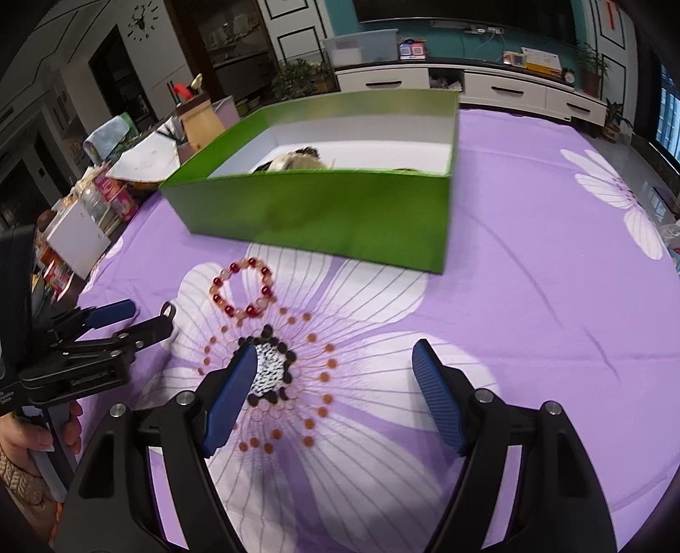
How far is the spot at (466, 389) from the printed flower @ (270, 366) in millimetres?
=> roughly 115 mm
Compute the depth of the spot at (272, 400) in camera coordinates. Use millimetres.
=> roughly 137 mm
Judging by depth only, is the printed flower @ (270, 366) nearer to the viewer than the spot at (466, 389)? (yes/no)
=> no
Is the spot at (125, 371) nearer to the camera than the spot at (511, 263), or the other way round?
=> the spot at (125, 371)
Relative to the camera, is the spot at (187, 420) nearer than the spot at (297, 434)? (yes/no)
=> yes
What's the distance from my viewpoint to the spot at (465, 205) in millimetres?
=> roughly 201 mm
